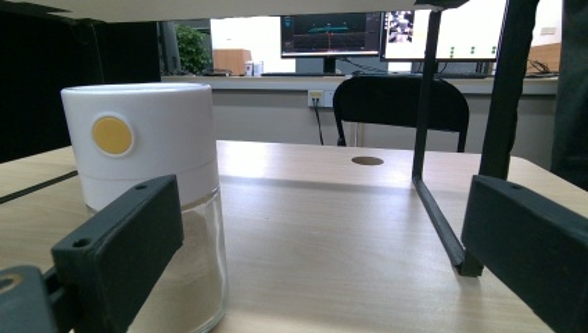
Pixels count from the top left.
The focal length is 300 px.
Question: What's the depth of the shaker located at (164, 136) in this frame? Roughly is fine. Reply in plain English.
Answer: The range from the camera to the shaker located at (164, 136) is 5 inches.

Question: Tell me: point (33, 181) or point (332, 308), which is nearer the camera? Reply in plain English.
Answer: Comparing how far point (33, 181) and point (332, 308) are from the camera, the nearer is point (332, 308).

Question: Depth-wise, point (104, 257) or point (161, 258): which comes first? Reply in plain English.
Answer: Comparing how far point (104, 257) and point (161, 258) are from the camera, the nearer is point (104, 257).

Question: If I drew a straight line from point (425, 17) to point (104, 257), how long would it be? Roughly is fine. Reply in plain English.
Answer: A string stretched from point (425, 17) to point (104, 257) would measure 76 inches.

